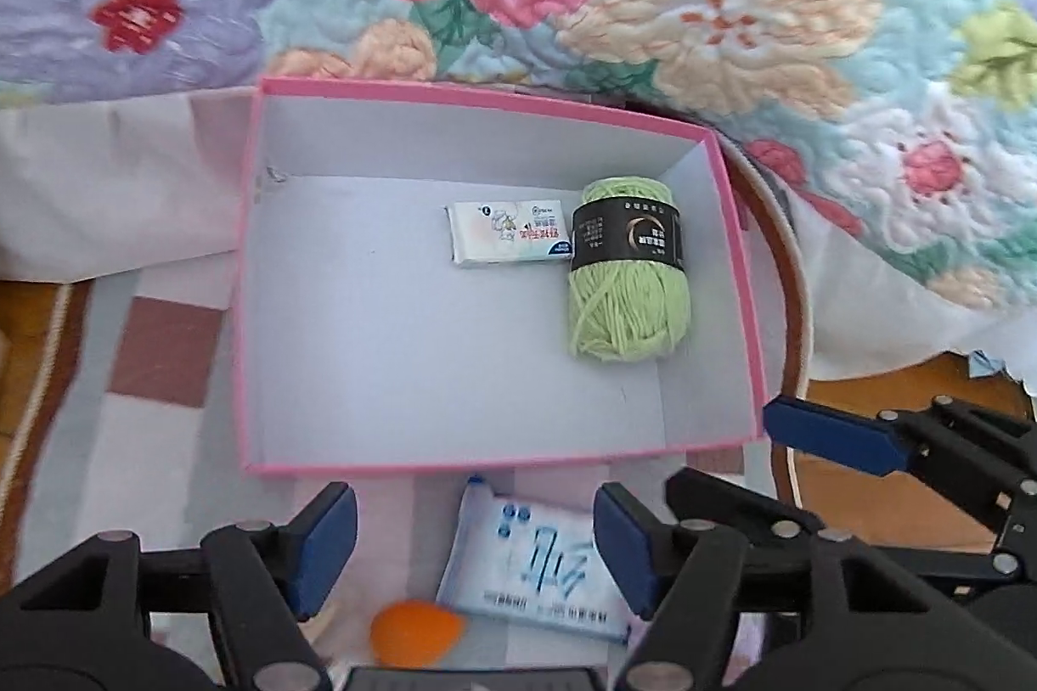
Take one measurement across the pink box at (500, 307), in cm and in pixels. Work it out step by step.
Actual size ≈ 21.7 cm
Opposite edges: (499, 465), (503, 94)
Apparent size = √((503 - 499)² + (465 - 94)²) = 371 px
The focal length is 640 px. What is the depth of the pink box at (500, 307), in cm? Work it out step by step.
Distance from the camera = focal length · actual size / apparent size = 640 · 21.7 / 371 = 37.4 cm
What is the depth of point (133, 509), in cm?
31.7
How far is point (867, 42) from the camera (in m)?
0.235
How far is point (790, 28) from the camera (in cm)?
24.5
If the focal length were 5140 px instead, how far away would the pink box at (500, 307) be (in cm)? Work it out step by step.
Distance from the camera = focal length · actual size / apparent size = 5140 · 21.7 / 371 = 300.6 cm
